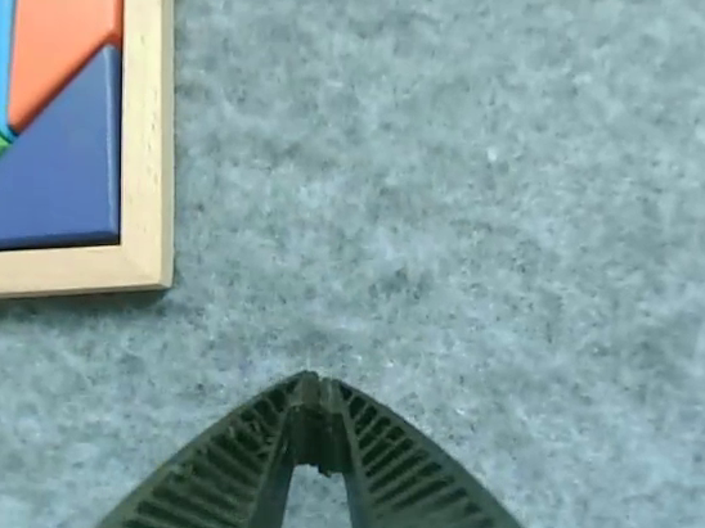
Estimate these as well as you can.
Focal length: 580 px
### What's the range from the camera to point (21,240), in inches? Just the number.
5.3

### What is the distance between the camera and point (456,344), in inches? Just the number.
5.3

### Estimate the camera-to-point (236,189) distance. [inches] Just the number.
5.7

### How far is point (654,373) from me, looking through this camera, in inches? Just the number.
5.2

